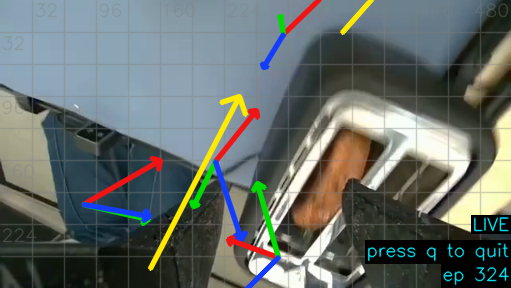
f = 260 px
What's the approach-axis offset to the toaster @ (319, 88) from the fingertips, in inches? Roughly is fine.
3
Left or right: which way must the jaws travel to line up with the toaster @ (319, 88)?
right
